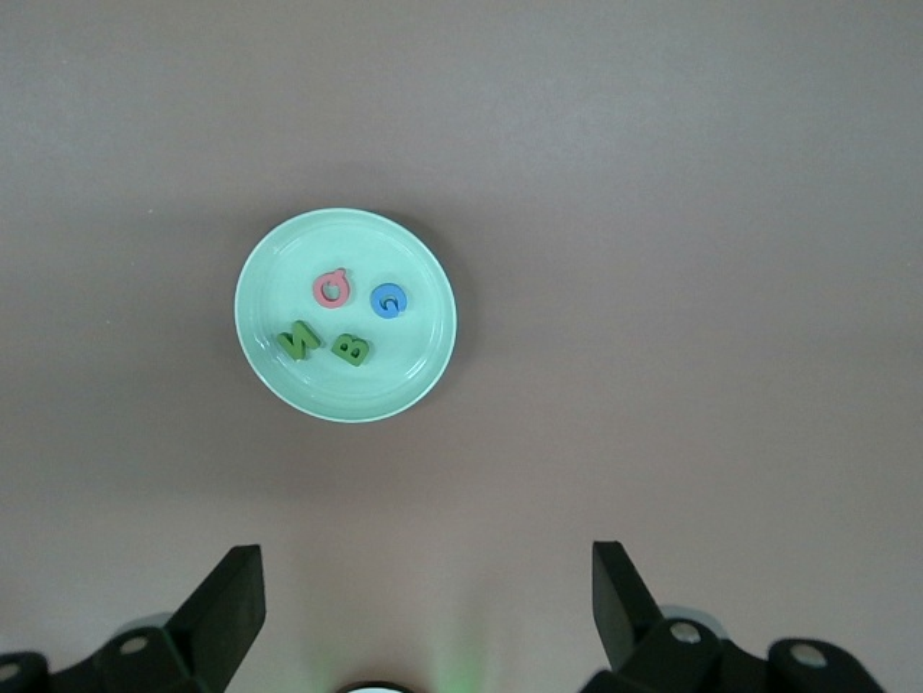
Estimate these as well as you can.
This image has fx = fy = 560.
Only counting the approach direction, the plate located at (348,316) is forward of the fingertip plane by 0.365 m.
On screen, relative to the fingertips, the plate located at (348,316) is higher.
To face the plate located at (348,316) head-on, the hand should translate 0.094 m left and 0.048 m up.
